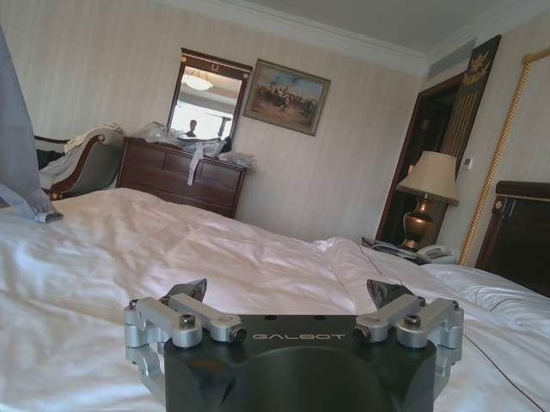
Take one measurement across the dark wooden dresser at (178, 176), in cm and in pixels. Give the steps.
Actual span: about 114.9 cm
Opposite edges: (121, 161), (239, 192)
Span in the image = sqrt((239 - 121)^2 + (192 - 161)^2) = 122 px
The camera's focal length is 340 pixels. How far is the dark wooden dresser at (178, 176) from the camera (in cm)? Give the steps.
Depth = focal length * actual span / span in the image = 340 * 114.9 / 122 = 320.2 cm
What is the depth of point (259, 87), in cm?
359.0
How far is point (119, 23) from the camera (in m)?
3.47
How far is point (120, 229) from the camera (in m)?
1.04
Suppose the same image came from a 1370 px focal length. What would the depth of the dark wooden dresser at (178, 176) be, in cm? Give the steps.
Depth = focal length * actual span / span in the image = 1370 * 114.9 / 122 = 1290.3 cm
